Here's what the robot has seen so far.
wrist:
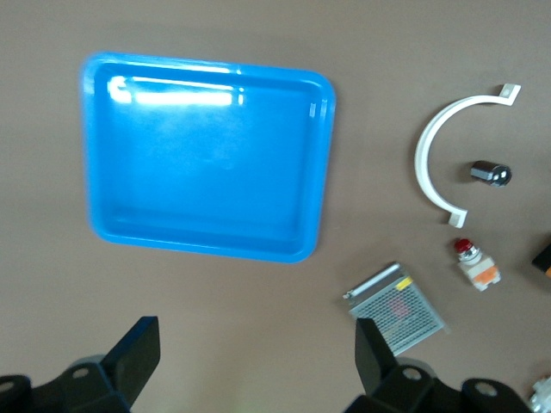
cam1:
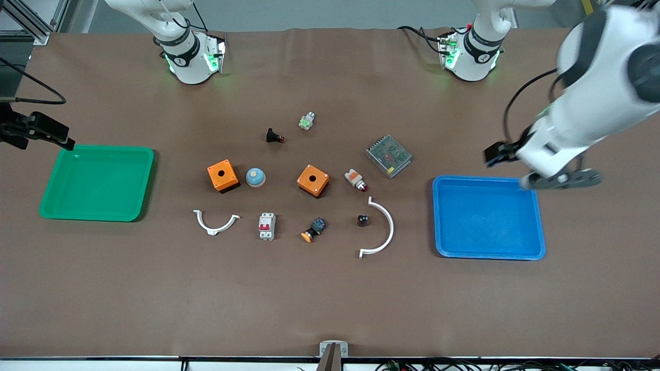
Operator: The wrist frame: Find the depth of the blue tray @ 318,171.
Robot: That's 0.458 m.
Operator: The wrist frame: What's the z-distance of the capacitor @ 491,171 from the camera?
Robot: Approximately 0.428 m.
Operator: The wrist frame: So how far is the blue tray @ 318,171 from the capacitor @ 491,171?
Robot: It comes to 0.223 m.
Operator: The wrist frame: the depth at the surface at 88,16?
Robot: It's roughly 0.441 m from the lens.
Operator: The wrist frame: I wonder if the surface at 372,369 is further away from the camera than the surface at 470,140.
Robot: no
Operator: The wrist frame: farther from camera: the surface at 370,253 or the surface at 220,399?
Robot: The surface at 220,399, it's more distant.
